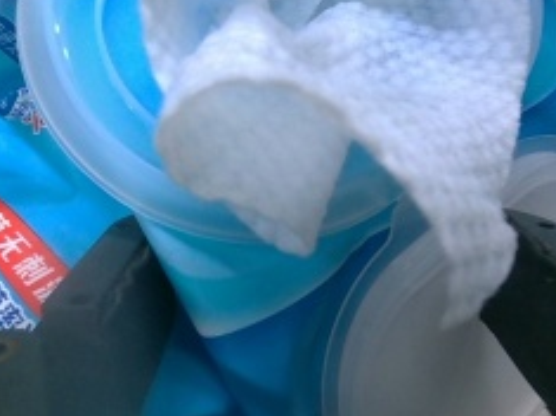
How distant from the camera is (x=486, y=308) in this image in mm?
87

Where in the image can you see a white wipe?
[339,81]

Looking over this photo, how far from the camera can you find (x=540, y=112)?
0.11 meters

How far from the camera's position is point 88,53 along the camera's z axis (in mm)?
82

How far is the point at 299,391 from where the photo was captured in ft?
0.28

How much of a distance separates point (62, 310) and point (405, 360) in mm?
60

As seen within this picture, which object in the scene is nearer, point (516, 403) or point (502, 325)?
point (502, 325)

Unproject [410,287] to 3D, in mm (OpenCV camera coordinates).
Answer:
(23, 14, 89)

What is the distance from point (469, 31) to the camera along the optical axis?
0.236ft

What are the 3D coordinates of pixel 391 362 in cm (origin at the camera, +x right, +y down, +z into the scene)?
(2.1, 2.8, 9.2)

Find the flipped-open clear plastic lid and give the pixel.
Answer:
[434,391]

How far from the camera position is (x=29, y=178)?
4.52 inches

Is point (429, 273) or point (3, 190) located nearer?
point (429, 273)

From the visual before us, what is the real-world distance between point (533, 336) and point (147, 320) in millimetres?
58

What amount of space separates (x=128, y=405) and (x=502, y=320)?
0.197 ft

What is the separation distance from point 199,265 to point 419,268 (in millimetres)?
37

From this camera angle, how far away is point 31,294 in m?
0.11

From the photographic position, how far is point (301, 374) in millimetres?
85

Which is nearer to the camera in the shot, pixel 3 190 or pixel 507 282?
pixel 507 282
